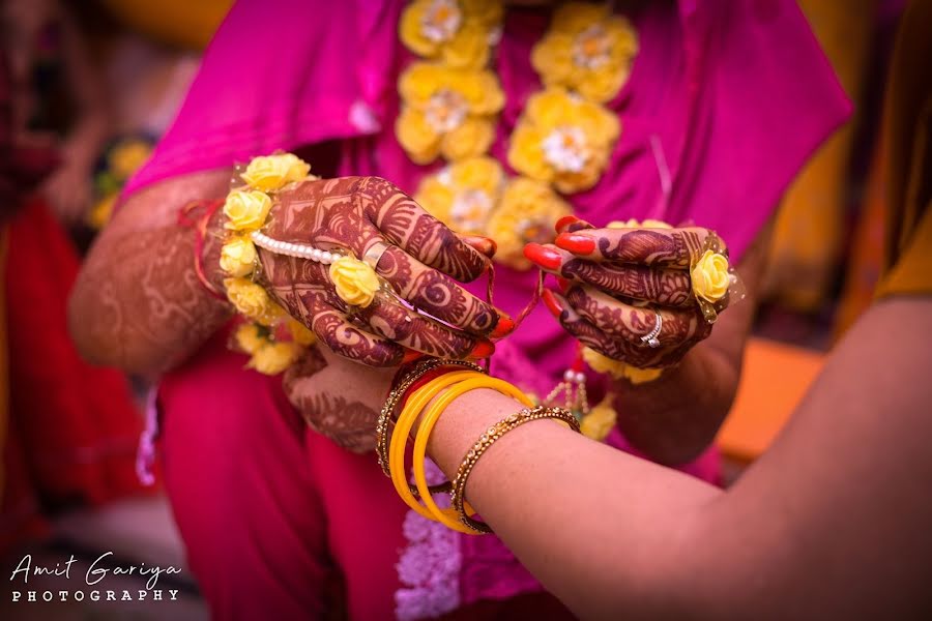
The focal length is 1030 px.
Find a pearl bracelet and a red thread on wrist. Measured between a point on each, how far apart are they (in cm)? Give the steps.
Pearl bracelet: at (293, 248), depth ~ 48.1 cm
Red thread on wrist: at (200, 238), depth ~ 56.8 cm
Offset in the image plane ~ 6.7 cm
Depth offset = 56.8 - 48.1 = 8.7 cm
Total distance = sqrt(offset in the image plane**2 + depth offset**2) = sqrt(6.7**2 + 8.7**2) = 11.0 cm
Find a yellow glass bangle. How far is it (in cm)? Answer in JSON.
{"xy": [429, 426], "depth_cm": 46.9}
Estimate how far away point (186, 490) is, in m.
0.660
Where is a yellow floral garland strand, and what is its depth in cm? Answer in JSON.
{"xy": [246, 261], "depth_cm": 50.4}
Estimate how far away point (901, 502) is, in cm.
35.3
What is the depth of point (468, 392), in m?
0.477
